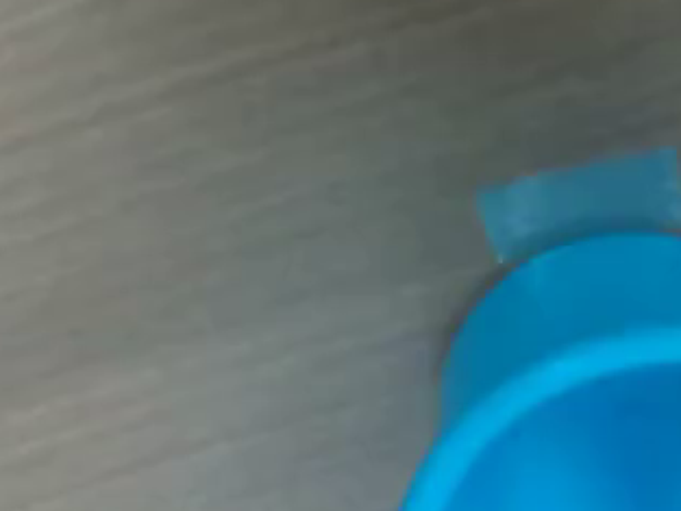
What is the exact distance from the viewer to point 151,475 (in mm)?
317

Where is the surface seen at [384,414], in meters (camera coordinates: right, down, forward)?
(0.010, 0.036, 0.307)

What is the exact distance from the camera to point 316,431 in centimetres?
31.0

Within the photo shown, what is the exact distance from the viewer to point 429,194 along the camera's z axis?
28.8 centimetres

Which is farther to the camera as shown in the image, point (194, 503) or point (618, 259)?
point (194, 503)

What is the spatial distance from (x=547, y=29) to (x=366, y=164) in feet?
0.159

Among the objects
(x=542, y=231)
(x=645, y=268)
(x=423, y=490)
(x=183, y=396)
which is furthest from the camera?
(x=183, y=396)

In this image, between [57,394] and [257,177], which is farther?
[57,394]

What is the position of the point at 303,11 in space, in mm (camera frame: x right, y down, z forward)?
(-8, -51, 276)

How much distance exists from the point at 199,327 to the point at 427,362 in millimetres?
52

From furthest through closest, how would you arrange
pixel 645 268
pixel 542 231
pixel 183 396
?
pixel 183 396
pixel 542 231
pixel 645 268

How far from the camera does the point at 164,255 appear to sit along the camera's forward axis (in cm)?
29.7

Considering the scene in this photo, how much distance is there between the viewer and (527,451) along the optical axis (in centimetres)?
29.8

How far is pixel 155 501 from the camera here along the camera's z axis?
319mm

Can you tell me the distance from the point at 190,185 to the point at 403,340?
5.9 cm

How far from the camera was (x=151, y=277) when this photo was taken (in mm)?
300

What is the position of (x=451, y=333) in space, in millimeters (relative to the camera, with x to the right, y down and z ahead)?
(25, 18, 298)

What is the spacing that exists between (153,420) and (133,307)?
2.8 cm

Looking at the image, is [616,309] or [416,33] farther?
[416,33]

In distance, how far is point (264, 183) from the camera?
290 mm

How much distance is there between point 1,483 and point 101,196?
0.075 m

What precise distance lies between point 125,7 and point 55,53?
0.059 feet

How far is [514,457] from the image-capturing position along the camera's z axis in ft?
0.974
